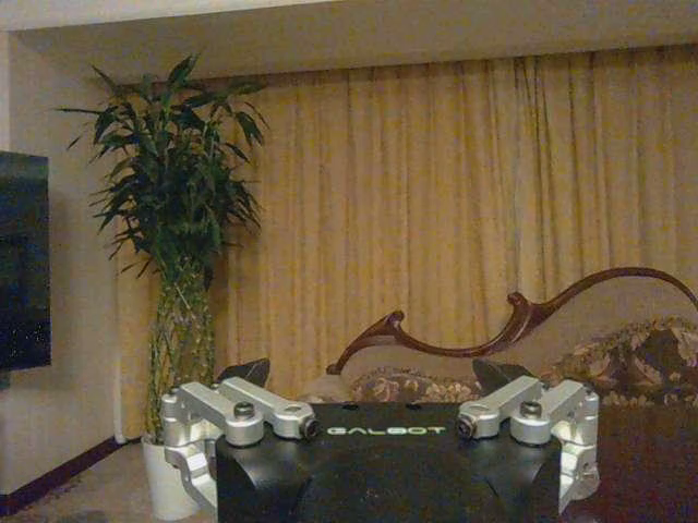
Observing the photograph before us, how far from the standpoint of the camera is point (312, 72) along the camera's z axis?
104.72 inches

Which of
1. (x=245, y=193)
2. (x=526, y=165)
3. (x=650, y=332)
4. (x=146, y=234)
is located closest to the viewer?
(x=650, y=332)

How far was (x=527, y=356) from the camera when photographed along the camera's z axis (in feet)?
6.33

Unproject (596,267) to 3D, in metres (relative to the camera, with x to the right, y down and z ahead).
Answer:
(1.398, 0.004, 2.431)

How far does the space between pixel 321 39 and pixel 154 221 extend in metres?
1.26

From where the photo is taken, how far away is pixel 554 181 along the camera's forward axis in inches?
98.08

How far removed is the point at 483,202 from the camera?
251.7cm

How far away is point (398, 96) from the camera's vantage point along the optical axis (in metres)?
2.60

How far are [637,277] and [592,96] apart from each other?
119.4 cm

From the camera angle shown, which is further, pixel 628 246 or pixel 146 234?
pixel 628 246

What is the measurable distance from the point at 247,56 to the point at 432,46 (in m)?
1.03

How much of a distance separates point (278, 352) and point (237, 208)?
3.025 feet

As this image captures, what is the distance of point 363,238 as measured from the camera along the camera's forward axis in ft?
8.54

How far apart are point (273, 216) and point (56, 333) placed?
1350mm

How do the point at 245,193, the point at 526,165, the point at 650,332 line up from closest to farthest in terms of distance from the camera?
the point at 650,332, the point at 245,193, the point at 526,165

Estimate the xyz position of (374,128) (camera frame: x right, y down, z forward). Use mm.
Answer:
(145, -847, 2610)

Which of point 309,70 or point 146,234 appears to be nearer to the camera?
point 146,234

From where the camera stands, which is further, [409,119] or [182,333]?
[409,119]

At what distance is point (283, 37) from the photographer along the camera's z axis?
218.6cm

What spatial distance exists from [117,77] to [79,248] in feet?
3.51

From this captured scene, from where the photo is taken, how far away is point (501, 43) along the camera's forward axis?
2.33 metres

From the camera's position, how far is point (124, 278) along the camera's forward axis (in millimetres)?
2741

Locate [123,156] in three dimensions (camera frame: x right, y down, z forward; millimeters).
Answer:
(-1407, -685, 2640)
